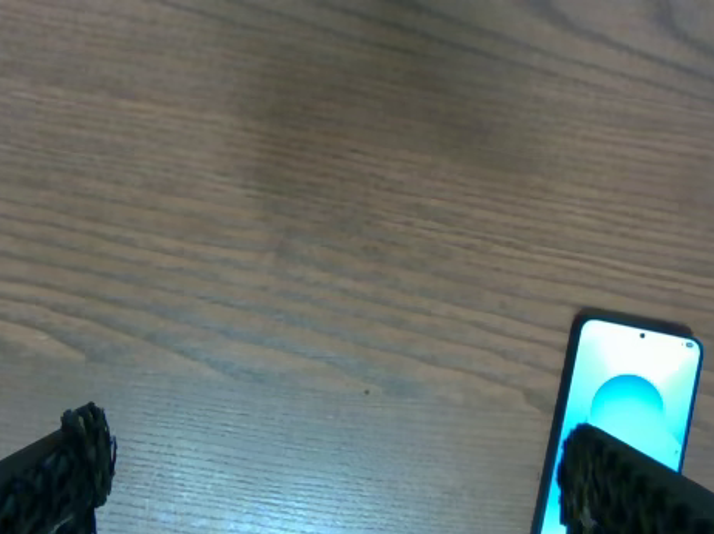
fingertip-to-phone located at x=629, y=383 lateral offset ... 16.5 cm right
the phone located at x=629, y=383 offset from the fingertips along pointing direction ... 15.4 cm
